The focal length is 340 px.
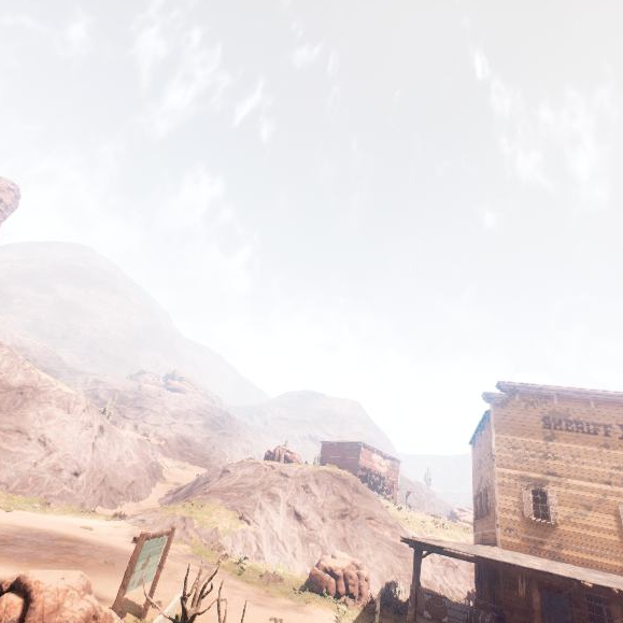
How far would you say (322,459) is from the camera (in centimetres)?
5318

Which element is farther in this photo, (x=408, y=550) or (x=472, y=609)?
(x=408, y=550)

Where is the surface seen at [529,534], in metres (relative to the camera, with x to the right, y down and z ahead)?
(10.62, 10.91, 16.63)

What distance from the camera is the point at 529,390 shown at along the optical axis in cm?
2010

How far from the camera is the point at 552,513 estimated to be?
55.2 feet

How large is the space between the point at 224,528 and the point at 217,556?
3258mm

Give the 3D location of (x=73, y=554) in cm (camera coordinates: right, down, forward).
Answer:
(-1052, 1078, 1466)

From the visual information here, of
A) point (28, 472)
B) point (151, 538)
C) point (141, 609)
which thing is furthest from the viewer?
point (28, 472)

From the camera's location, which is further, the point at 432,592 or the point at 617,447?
the point at 617,447

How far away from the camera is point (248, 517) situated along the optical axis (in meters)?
27.5

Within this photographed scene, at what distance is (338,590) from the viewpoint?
60.2ft

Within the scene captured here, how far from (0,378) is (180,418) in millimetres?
35004

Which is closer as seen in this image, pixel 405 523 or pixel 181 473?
pixel 405 523

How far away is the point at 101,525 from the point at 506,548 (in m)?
25.3

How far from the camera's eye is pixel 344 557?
20.5 m

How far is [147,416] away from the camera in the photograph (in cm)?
6246

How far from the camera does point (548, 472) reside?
17.9 m

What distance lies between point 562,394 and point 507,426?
3603 millimetres

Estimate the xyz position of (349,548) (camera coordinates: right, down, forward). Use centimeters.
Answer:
(295, 1888, 2680)

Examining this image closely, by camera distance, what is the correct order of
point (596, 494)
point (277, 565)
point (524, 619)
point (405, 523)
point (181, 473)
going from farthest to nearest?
1. point (181, 473)
2. point (405, 523)
3. point (277, 565)
4. point (596, 494)
5. point (524, 619)

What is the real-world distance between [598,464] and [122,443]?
4426 cm

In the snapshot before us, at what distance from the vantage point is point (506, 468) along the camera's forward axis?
1838 cm

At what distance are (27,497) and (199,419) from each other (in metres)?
42.4
